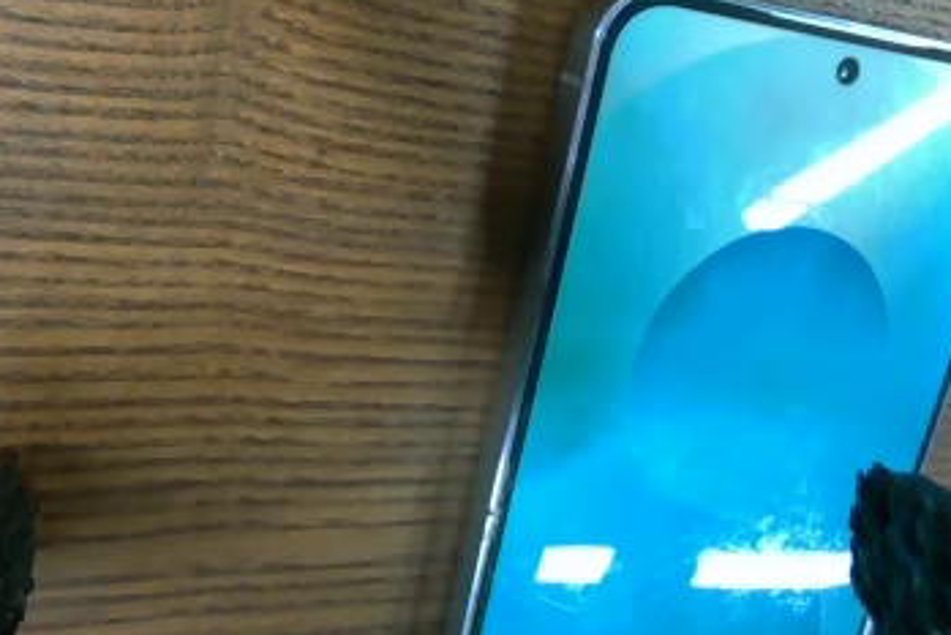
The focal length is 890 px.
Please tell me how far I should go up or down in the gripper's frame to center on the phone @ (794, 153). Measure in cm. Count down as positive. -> -2.8
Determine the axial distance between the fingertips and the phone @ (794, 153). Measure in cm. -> 3.1
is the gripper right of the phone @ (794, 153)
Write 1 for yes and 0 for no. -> 0
